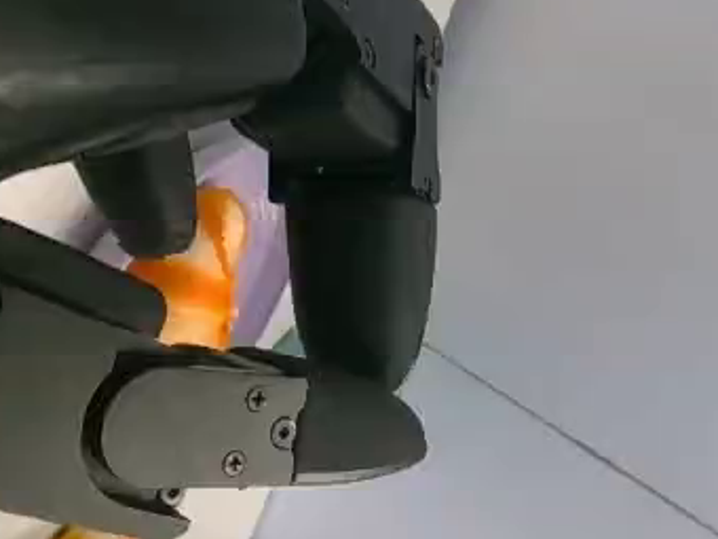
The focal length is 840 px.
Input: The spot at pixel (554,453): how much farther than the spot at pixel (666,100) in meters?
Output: 0.141
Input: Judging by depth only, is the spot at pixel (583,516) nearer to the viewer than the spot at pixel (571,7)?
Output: no
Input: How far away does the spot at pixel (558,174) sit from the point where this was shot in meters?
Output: 0.649
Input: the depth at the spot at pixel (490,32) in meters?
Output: 0.635
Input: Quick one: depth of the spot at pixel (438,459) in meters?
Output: 0.796
